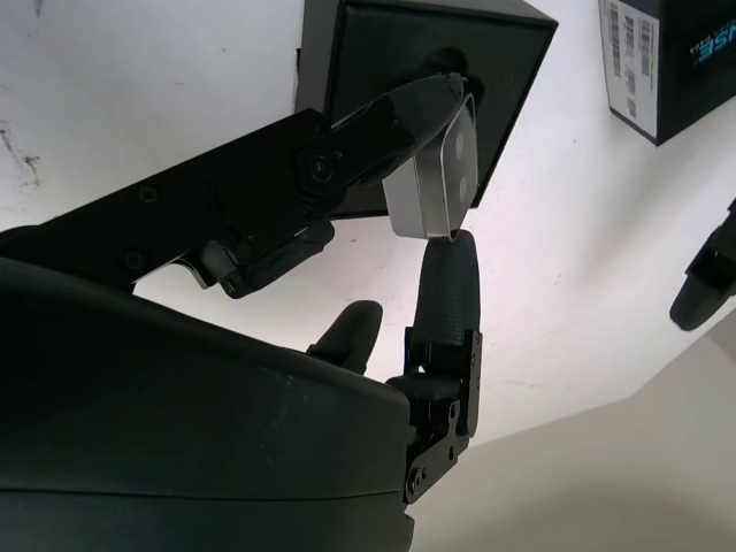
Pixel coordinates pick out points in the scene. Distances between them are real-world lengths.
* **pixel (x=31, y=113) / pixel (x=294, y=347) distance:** 21.0 centimetres
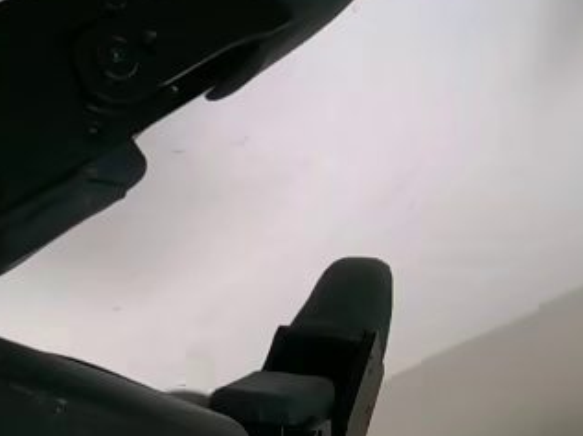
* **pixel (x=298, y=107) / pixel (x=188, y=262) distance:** 10.5 centimetres
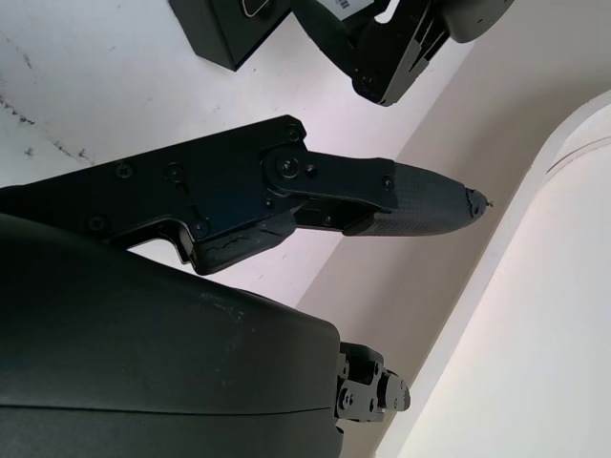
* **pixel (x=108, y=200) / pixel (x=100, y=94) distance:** 18.3 centimetres
